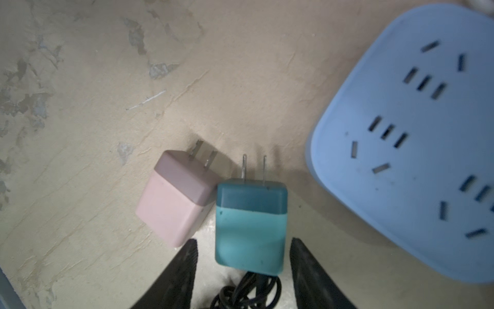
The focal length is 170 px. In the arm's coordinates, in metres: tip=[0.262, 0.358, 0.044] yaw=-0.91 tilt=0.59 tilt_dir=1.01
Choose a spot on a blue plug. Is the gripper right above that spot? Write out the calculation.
Blue plug: pixel (251, 202)
Going straight down, the gripper lands at: (242, 250)
Offset right in the image: about 0.005 m
Offset up in the image: about 0.026 m
Image right, in the arm's axes = (cos(yaw), sin(yaw)) = (cos(-0.91), sin(-0.91)) = (0.614, -0.790)
Image up, in the arm's axes = (-sin(yaw), cos(yaw)) = (0.790, 0.614)
Move = offset right * image right + offset up * image up = 0.005 * (0.614, -0.790) + 0.026 * (0.790, 0.614) = (0.024, 0.012) m
Target = tip + move = (0.262, 0.358) + (0.024, 0.012) = (0.286, 0.370) m
Distance to move = sqrt(0.024^2 + 0.012^2) = 0.027 m
Lined up (within 0.02 m)? 0.027 >= 0.02, so no
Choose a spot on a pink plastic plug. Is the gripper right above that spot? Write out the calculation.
Pink plastic plug: pixel (179, 194)
Going straight down, the gripper lands at: (242, 250)
Offset right in the image: about -0.039 m
Offset up in the image: about 0.028 m
Image right, in the arm's axes = (cos(yaw), sin(yaw)) = (cos(-0.91), sin(-0.91)) = (0.614, -0.790)
Image up, in the arm's axes = (-sin(yaw), cos(yaw)) = (0.790, 0.614)
Move = offset right * image right + offset up * image up = -0.039 * (0.614, -0.790) + 0.028 * (0.790, 0.614) = (-0.002, 0.048) m
Target = tip + move = (0.262, 0.358) + (-0.002, 0.048) = (0.260, 0.406) m
Distance to move = sqrt((-0.002)^2 + 0.048^2) = 0.048 m
Lined up (within 0.02 m)? 0.048 >= 0.02, so no
